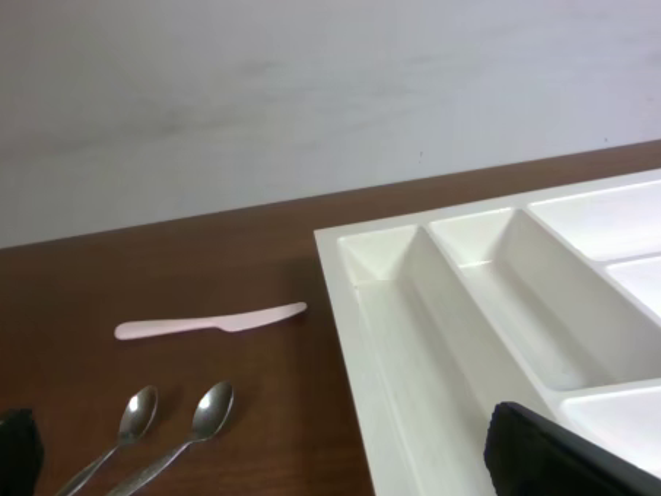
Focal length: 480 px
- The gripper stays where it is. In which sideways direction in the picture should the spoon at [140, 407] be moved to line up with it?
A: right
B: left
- A
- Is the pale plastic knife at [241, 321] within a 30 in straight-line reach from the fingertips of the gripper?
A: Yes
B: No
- A
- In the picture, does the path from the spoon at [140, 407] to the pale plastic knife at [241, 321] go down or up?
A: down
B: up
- B
